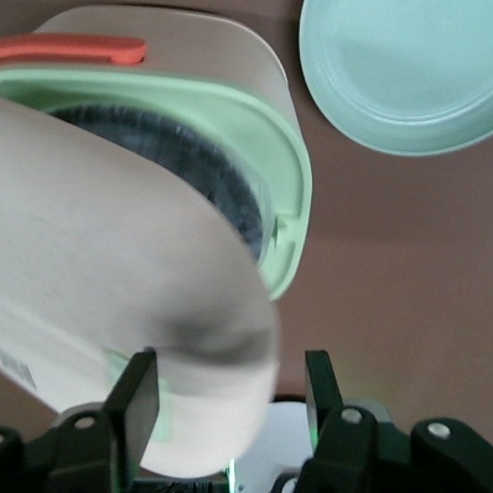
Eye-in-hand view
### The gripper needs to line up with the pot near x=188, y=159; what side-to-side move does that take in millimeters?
left: 26

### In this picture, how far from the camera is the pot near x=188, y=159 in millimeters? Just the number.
218

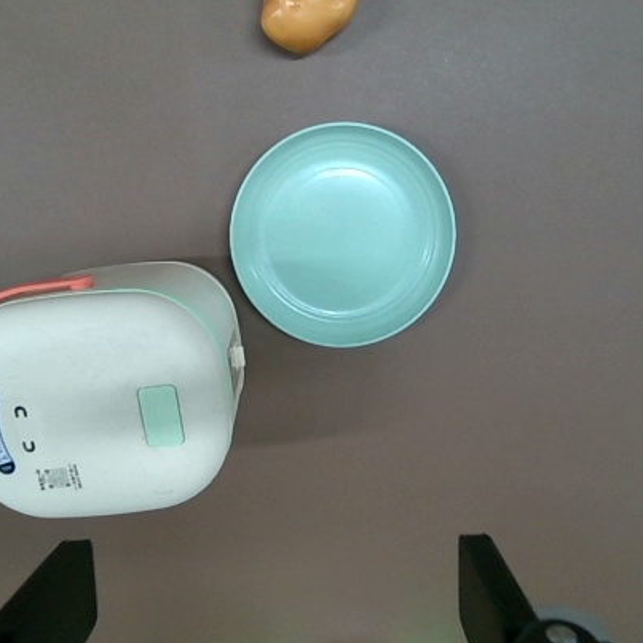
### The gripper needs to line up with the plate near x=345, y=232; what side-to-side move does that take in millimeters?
right: 30

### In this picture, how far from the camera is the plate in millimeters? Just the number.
565

